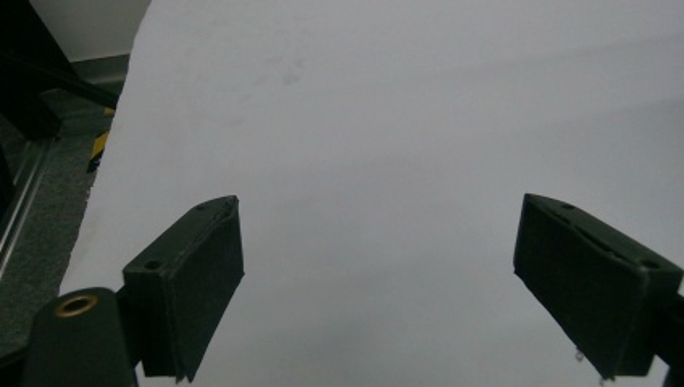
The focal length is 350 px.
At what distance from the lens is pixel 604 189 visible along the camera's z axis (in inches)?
7.18

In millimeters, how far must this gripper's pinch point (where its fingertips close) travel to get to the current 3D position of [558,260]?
53

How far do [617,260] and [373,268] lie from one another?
0.102 metres

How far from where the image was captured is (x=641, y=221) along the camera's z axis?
0.170 m

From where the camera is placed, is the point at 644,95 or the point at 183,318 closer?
the point at 183,318

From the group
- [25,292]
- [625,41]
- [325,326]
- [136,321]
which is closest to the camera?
[136,321]

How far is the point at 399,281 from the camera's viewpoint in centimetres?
15.5

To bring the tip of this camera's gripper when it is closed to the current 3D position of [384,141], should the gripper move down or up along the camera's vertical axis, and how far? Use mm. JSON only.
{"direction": "up", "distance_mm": 39}

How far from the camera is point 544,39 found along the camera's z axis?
0.274 m

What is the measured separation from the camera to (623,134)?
207 millimetres

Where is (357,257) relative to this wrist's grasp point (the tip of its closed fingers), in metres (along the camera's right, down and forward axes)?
(-0.003, 0.022, 0.049)

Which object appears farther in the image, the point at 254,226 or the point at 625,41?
the point at 625,41

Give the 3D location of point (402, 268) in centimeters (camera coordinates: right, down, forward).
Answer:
(2.7, 3.4, 15.9)

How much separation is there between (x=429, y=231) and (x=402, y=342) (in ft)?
0.180

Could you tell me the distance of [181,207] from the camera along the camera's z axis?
0.604 ft

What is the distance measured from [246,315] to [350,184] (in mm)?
84

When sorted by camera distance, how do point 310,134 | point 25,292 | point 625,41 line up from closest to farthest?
point 310,134, point 625,41, point 25,292

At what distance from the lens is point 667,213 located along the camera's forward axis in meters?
0.172

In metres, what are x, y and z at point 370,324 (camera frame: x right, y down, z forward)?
(0.011, 0.054, 0.144)

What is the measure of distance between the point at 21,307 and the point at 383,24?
1006 mm

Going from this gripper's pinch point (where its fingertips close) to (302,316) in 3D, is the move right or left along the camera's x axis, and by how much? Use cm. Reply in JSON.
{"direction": "left", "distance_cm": 2.6}

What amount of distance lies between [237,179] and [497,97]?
0.573 feet

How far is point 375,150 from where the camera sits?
20.5 centimetres

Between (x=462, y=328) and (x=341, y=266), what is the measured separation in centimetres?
5.7

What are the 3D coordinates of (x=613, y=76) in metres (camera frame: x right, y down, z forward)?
(0.189, -0.082, 0.242)

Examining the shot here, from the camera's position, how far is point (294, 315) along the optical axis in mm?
147

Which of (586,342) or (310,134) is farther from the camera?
(310,134)
